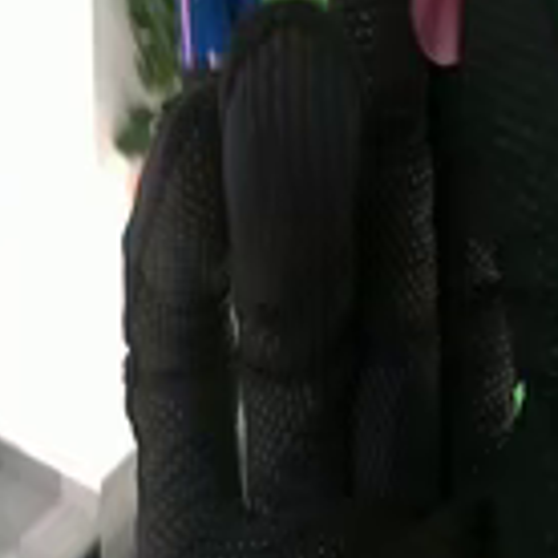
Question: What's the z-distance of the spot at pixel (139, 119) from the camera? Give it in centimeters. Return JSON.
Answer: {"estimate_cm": 299}

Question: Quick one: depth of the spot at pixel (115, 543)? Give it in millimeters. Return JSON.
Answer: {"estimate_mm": 3287}

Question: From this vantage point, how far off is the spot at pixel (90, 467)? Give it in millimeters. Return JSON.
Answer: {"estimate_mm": 3248}

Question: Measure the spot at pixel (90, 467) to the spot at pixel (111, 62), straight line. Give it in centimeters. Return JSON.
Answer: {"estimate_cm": 149}

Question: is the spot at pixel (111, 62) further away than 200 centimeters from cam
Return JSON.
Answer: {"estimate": true}

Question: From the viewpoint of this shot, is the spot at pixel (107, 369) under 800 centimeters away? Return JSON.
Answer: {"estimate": true}

